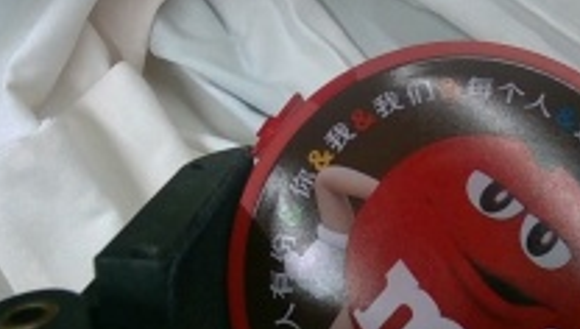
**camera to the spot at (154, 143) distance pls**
0.254 meters

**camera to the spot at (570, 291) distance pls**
0.072 meters

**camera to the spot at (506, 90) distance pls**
0.073 meters

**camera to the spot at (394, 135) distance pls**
0.075 meters

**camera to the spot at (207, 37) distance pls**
0.271 meters

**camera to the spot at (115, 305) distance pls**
0.069 meters

